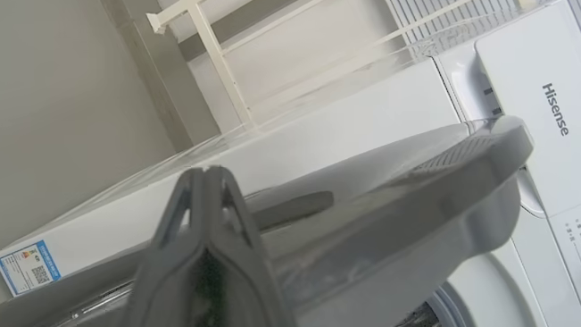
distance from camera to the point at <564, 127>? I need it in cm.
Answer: 47.1 cm
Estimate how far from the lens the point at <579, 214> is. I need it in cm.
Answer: 49.4 cm
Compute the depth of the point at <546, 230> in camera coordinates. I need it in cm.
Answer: 49.9 cm
